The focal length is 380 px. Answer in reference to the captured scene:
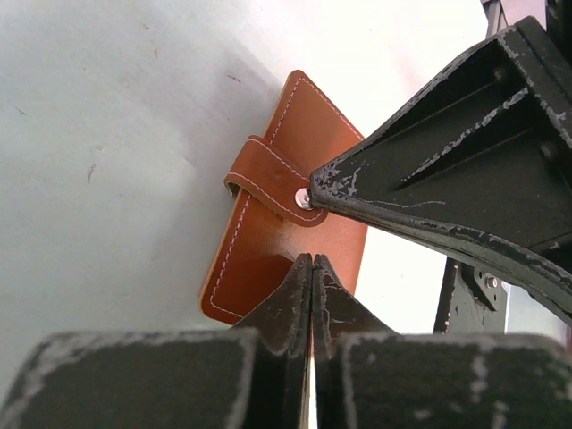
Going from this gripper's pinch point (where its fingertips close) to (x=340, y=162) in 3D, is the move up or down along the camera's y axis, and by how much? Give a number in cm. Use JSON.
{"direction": "up", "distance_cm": 3.8}

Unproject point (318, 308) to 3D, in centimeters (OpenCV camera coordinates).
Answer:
(0.8, 2.2, 9.0)

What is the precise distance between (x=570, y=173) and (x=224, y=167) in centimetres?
11.2

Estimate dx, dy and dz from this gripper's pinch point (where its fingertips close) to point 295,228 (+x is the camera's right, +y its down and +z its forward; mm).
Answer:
(-7, -13, 6)

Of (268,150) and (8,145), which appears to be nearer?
(8,145)

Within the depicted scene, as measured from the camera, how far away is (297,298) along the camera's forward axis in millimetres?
96

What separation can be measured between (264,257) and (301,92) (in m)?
0.07

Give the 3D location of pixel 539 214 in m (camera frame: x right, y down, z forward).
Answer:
(0.066, 0.000, 0.094)

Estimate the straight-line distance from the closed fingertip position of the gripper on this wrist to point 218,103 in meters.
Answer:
0.07

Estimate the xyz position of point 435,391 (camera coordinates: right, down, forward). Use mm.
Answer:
(12, 14, 29)

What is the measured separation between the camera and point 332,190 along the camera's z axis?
0.455ft

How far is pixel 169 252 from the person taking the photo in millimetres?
131

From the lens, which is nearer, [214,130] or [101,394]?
[101,394]

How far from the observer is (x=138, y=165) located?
0.13 metres

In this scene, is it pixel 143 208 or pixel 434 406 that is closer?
pixel 434 406

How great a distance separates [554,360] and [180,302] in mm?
119

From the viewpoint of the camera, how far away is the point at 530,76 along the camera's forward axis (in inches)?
3.69

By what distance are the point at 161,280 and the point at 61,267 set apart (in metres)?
0.03

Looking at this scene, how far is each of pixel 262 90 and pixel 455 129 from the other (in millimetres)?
86

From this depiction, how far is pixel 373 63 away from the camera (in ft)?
0.78

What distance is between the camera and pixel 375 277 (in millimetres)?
216

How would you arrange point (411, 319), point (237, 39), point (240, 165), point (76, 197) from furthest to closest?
point (411, 319) > point (237, 39) > point (240, 165) > point (76, 197)

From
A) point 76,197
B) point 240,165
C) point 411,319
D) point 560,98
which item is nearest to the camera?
point 560,98

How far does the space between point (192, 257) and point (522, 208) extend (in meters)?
0.10

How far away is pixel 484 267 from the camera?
0.11 metres

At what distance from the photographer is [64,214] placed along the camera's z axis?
0.11 metres

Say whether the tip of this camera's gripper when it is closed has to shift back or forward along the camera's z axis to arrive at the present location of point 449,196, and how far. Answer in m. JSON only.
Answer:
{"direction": "back", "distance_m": 0.038}
